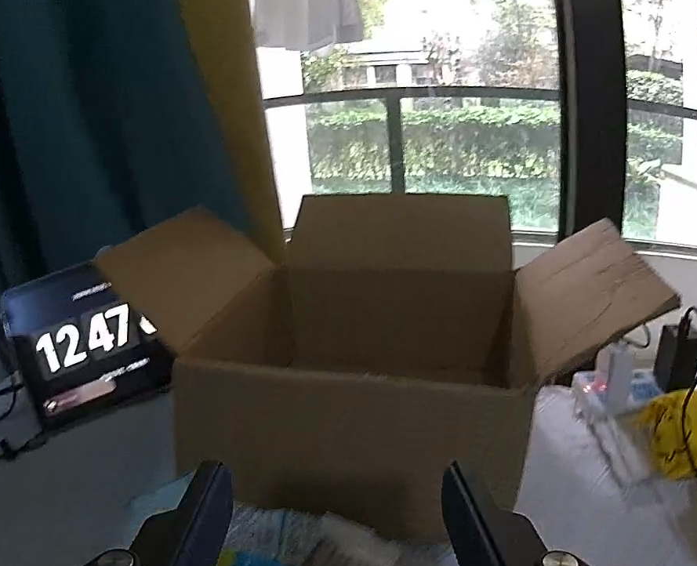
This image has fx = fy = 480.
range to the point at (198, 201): 0.5 meters
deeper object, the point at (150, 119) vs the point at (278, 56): The point at (278, 56)
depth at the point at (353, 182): 2.1 meters
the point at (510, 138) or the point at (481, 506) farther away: The point at (510, 138)
